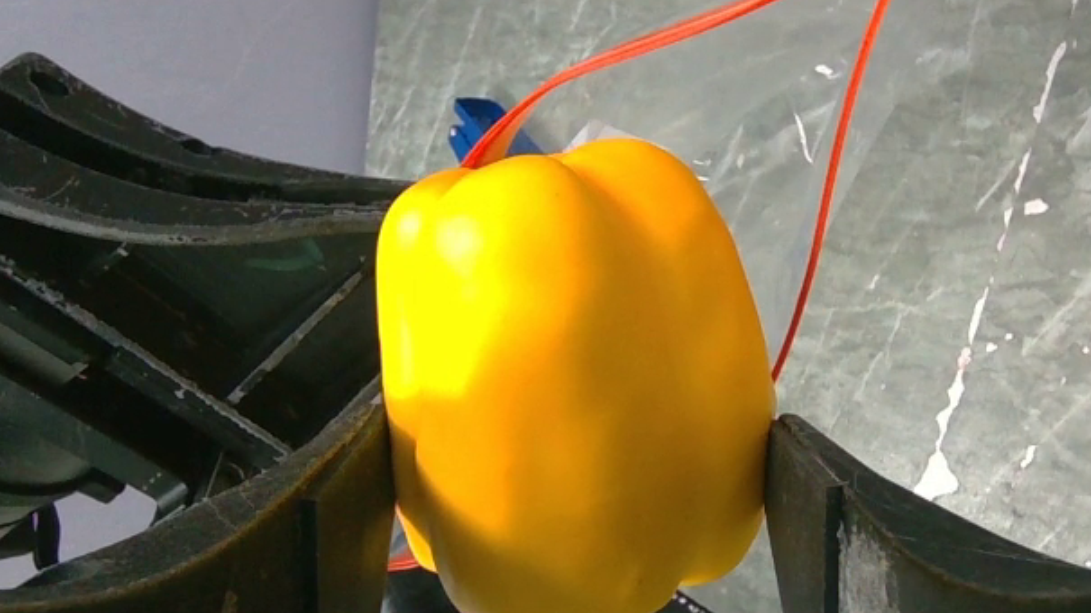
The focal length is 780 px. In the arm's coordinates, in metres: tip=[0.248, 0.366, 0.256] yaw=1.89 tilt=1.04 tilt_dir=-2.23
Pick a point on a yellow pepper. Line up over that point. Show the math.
Yellow pepper: at (563, 383)
Going straight down, the gripper lands at: (1011, 348)
Gap right in the picture ≈ 0.023 m (measured parallel to the ground, though from here the point appears left of the landing spot)
Gap up in the picture ≈ 0.015 m (measured parallel to the ground, though from here the point appears below the landing spot)
Picture right, in the arm's axes = (cos(yaw), sin(yaw)) = (cos(1.89), sin(1.89)) = (-0.314, 0.949)
Picture up, in the arm's axes = (-sin(yaw), cos(yaw)) = (-0.949, -0.314)
Move = gap right × picture right + gap up × picture up = 0.023 × (-0.314, 0.949) + 0.015 × (-0.949, -0.314) = (-0.021, 0.017) m
Target = tip + move = (0.248, 0.366) + (-0.021, 0.017) = (0.227, 0.383) m
Distance to move = √((-0.021)² + 0.017²) = 0.027 m
Already lined up (within 0.02 m)? 0.027 ≥ 0.02, so no
